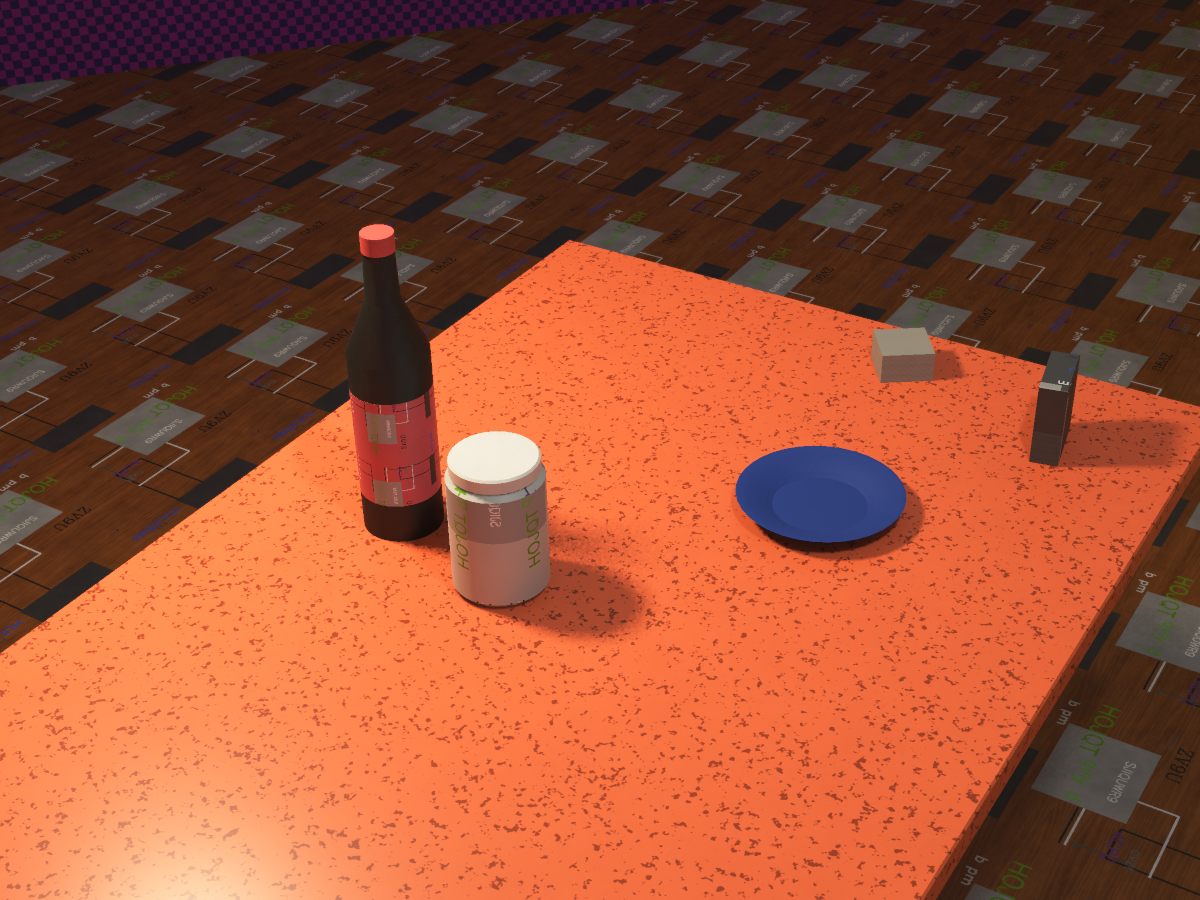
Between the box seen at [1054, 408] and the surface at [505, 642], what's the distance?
Around 0.58 m.
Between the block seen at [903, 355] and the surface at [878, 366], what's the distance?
Around 0.03 m.
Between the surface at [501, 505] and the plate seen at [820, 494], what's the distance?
Around 0.35 m.
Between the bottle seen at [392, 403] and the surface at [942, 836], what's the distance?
Around 0.60 m.
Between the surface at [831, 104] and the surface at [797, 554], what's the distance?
Around 3.00 m.
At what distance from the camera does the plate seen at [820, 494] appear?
Around 1.72 m.
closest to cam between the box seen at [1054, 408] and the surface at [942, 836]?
The surface at [942, 836].
